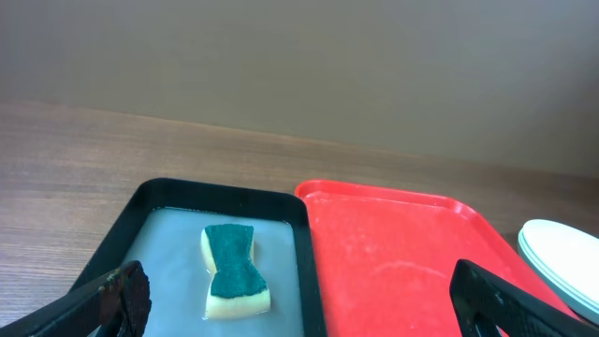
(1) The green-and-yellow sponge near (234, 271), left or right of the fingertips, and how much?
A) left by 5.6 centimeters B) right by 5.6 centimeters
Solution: A) left by 5.6 centimeters
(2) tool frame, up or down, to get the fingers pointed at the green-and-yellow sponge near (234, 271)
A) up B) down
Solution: B) down
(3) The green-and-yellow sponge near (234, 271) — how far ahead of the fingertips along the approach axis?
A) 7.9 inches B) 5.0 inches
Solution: B) 5.0 inches
